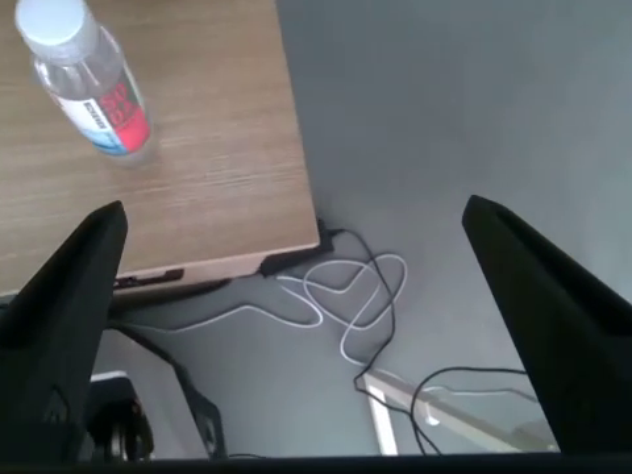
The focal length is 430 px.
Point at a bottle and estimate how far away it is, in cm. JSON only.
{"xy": [86, 79], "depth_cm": 26.3}
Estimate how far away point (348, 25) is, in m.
1.343
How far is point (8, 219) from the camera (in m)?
0.410
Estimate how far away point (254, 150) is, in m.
0.447
